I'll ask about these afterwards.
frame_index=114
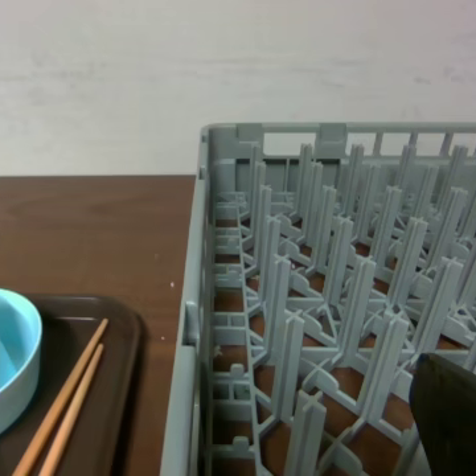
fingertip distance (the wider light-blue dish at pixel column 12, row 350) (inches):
9.9
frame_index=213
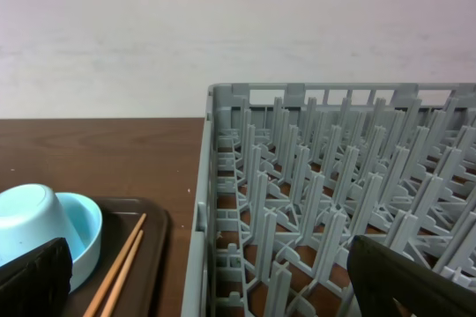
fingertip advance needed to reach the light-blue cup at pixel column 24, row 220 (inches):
4.7
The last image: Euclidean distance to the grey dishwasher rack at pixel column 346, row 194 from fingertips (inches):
11.6
